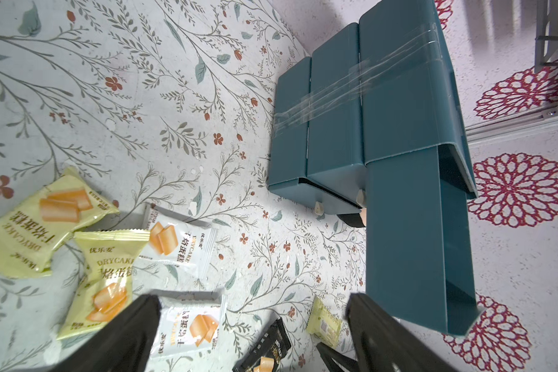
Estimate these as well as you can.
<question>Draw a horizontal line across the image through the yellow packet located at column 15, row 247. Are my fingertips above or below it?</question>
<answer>below</answer>
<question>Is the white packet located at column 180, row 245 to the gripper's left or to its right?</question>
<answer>left</answer>
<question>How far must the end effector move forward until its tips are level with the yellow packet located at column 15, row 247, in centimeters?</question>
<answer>approx. 4.8 cm</answer>
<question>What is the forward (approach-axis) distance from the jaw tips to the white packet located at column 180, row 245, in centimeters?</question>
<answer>approx. 10.7 cm</answer>
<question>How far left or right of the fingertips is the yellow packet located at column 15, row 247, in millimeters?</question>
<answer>167 mm to the left</answer>
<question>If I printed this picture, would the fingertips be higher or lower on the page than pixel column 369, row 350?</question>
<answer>higher</answer>
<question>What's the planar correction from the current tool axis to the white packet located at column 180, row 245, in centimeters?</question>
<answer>8.1 cm to the left / 6.3 cm down</answer>
